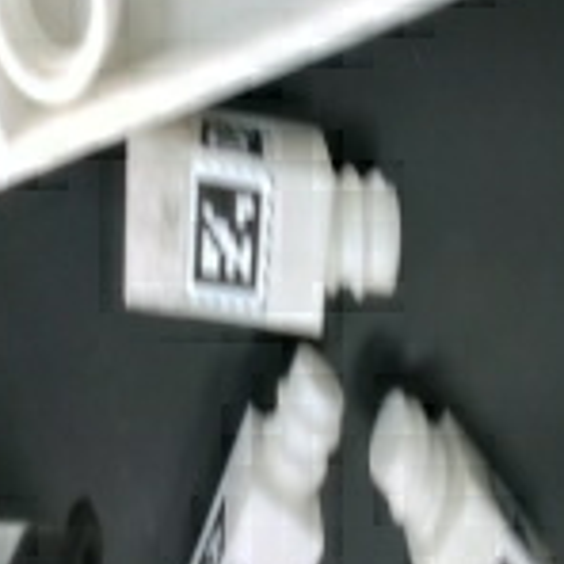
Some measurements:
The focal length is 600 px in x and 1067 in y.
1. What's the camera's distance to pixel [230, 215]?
18.7 centimeters
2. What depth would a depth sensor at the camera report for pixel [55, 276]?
21.7 centimeters
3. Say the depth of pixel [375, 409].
24.0 centimeters
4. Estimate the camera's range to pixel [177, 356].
22.7 centimeters
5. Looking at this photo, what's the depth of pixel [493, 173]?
22.2 centimeters
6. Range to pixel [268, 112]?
21.0 centimeters
